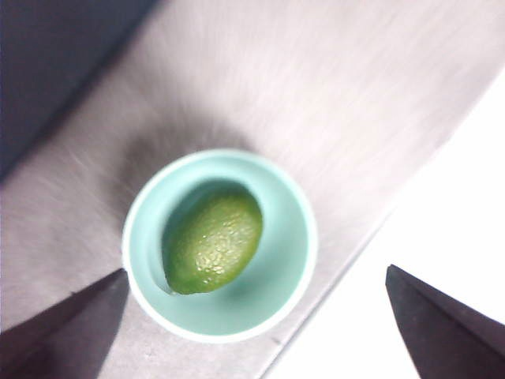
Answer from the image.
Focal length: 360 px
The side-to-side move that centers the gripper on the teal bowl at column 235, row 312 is 0.017 m left.
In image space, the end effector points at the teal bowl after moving down.
